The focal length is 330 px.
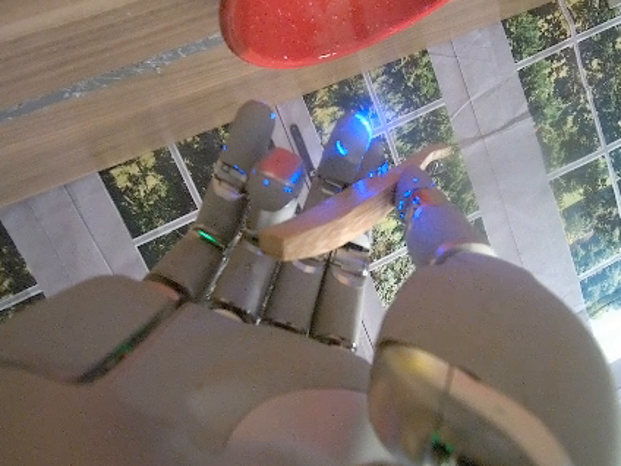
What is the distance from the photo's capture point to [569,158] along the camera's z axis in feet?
1.961

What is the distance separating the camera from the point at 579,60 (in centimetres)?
59.0

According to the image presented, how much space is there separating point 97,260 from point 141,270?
0.213ft

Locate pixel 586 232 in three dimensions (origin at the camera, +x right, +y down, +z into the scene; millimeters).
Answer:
(545, -1, 610)

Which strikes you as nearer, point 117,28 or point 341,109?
point 117,28

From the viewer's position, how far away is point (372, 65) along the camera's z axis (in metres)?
0.528

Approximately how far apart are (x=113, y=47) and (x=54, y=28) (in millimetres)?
39

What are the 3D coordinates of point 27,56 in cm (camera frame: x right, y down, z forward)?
(-16.9, -9.7, 21.4)

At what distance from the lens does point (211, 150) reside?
0.537 meters

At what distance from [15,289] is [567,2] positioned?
3.396ft

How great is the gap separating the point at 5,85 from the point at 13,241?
0.395m

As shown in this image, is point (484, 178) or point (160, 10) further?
point (484, 178)

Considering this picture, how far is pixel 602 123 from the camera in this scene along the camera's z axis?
60.1 cm

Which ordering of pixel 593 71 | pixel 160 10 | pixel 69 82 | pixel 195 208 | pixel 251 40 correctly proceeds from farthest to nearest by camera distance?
pixel 593 71 → pixel 195 208 → pixel 69 82 → pixel 160 10 → pixel 251 40

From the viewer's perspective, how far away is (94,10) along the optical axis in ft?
0.651

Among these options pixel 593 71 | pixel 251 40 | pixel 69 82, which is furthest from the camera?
pixel 593 71

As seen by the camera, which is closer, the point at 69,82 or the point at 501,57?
the point at 69,82

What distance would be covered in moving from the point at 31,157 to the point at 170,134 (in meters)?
0.152

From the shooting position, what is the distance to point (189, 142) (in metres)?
0.533

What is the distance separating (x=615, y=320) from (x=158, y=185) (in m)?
0.905

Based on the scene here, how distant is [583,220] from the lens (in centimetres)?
60.8

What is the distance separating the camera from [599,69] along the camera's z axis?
23.46 inches

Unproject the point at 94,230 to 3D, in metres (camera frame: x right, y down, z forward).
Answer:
(-0.332, -0.001, 0.533)
